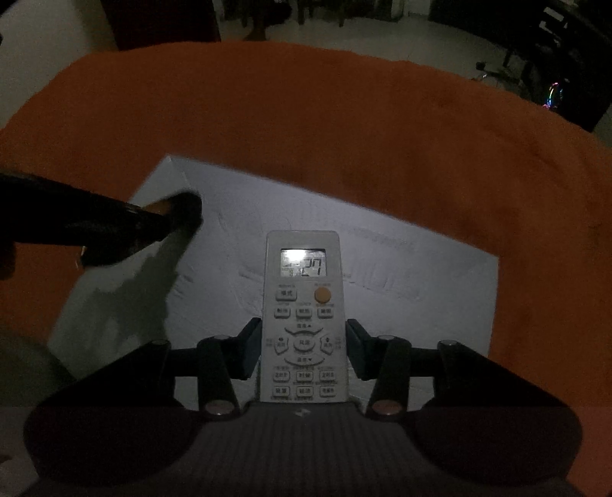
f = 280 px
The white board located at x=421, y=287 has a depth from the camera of 20.1 centimetres.
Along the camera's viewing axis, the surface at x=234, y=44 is 48.1 centimetres out.
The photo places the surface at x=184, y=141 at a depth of 33.2 centimetres.
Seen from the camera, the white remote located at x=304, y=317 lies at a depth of 12.2 centimetres.
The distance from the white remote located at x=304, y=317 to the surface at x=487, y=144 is 35.6 centimetres.
